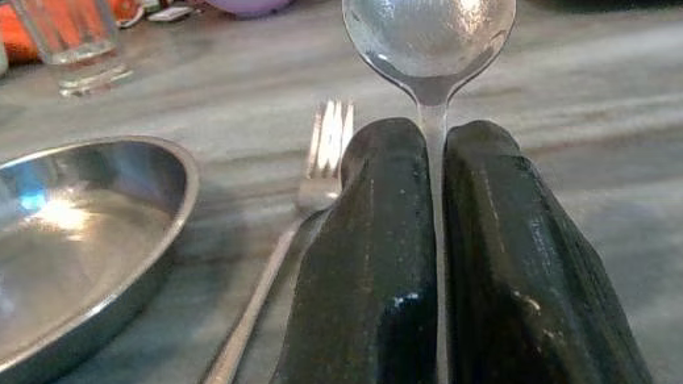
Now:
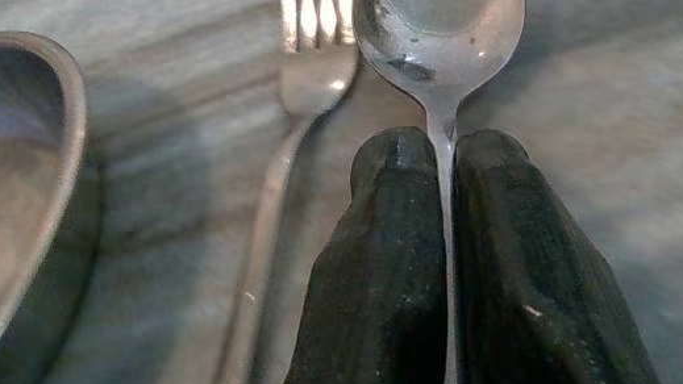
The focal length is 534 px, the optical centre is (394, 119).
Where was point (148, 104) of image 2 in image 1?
[214, 193]
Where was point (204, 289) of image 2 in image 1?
[235, 286]
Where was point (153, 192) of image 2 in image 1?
[211, 238]
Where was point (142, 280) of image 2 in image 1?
[199, 279]
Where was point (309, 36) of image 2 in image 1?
[320, 168]
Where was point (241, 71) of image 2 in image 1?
[275, 184]
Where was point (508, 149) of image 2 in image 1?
on the gripper
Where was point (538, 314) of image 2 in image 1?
on the gripper
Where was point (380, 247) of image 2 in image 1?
on the gripper
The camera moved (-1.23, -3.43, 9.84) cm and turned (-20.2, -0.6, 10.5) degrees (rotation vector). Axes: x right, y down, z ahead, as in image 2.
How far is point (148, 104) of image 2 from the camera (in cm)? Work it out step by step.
Same point in image 1: (214, 193)
Lens distortion: small
With the camera's turn undone = (214, 193) rotated by (20.2, 0.6, -10.5) degrees = (219, 35)
Shift in x = 219 − 148 = 71 px
Pixels from centre = 219 − 394 = -175 px
Depth = (focal length × move right − pixels from centre × move ahead) ÷ shift = (534 × (-1.23) − (-175) × 9.84) ÷ 71 = (-656.82 − (-1722)) ÷ 71 = 1065.18 ÷ 71 = 15.0 cm
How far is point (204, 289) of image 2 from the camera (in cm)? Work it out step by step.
Same point in image 1: (235, 286)
Lens distortion: small
With the camera's turn undone = (235, 286) rotated by (20.2, 0.6, -10.5) degrees = (264, 117)
Shift in y = 117 − 289 = -172 px
Pixels from centre = 117 − 119 = -2 px
Depth = (focal length × move down − pixels from centre × move ahead) ÷ shift = (534 × (-3.43) − (-2) × 9.84) ÷ (-172) = (-1831.62 − (-19.68)) ÷ (-172) = -1811.94 ÷ (-172) = 10.5 cm
